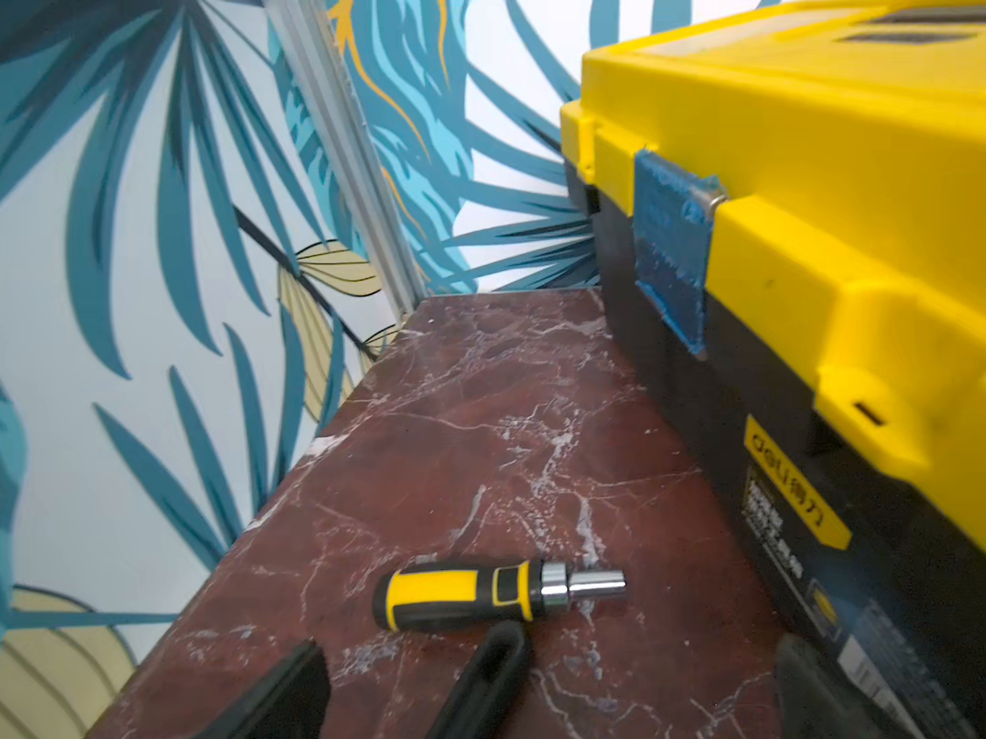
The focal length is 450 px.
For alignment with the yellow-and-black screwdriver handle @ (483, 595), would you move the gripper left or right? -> left
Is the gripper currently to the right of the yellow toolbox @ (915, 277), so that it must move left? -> no
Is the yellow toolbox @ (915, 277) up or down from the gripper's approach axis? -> up
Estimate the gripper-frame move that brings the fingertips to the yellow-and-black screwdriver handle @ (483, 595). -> left by 0.028 meters, down by 0.075 meters, forward by 0.081 meters
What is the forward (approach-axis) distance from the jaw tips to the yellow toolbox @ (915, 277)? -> 0.026 meters
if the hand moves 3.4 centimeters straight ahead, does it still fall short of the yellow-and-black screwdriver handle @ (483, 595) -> yes
